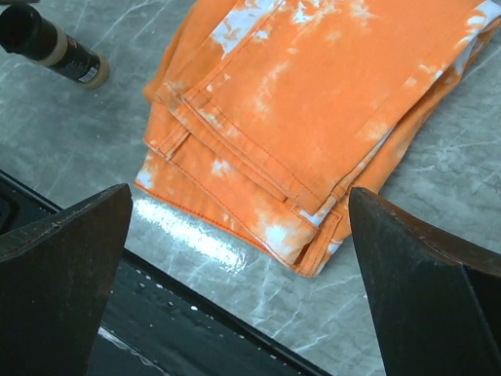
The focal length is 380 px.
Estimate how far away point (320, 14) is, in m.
0.334
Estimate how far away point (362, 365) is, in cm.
31.1
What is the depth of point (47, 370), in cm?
9.2
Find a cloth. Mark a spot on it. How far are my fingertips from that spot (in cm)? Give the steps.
Where the fingertips would meet: pixel (237, 196), depth ≈ 14.9 cm
Cloth: pixel (320, 44), depth ≈ 32.9 cm
Ahead = object depth - fingertip depth = 32.9 - 14.9 = 18.0 cm
Right of the fingertips ≈ 6.5 cm
Down from the fingertips ≈ -10.9 cm
Straight-line distance = √(ahead² + right² + down²) = √(18.0² + 6.5² + (-10.9)²) = 22.0 cm
